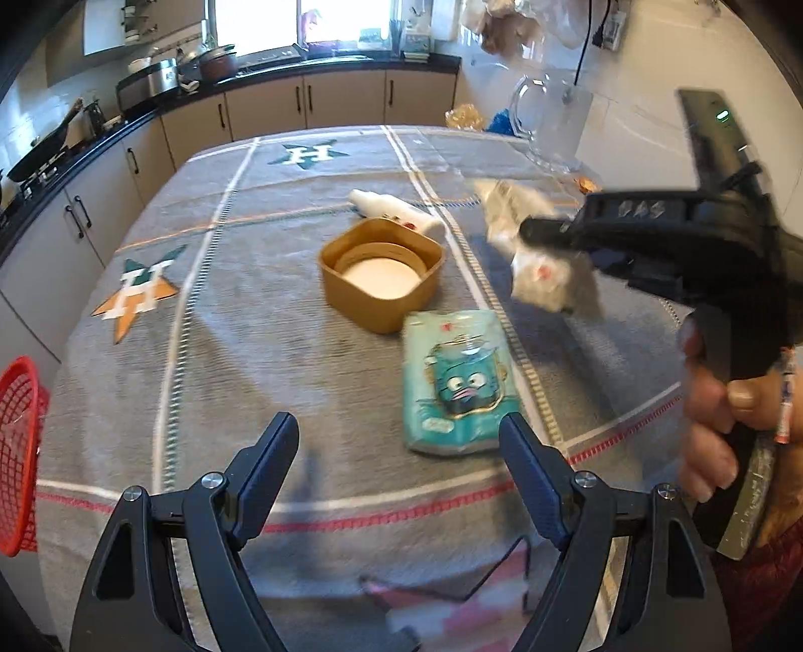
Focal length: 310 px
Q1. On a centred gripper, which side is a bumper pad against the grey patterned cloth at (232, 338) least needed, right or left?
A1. Right.

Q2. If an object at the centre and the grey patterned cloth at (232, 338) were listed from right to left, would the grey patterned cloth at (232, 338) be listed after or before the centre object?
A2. After.

